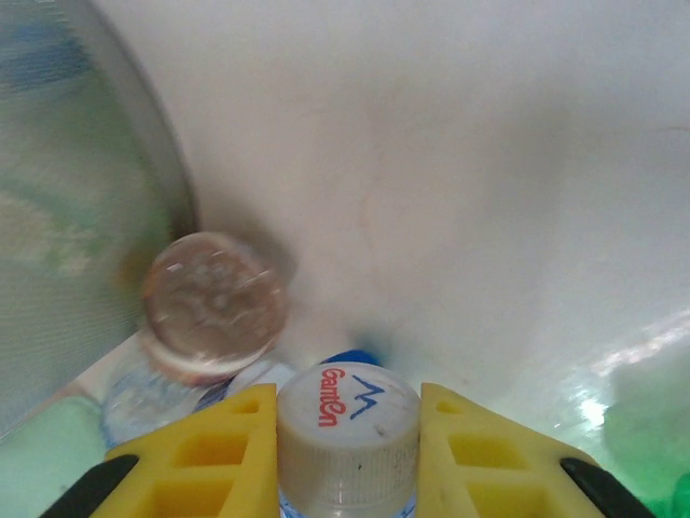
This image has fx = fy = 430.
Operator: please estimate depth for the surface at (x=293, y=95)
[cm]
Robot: Somewhere near 14.7 cm.
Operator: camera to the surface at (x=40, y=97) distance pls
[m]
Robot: 0.157 m.
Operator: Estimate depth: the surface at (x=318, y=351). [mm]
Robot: Estimated at 215 mm.
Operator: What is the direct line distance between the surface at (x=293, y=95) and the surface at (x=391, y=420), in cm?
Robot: Around 11.4 cm.
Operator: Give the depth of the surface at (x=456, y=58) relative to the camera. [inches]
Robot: 4.4 in from the camera.
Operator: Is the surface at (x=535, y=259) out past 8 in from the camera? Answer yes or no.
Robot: no
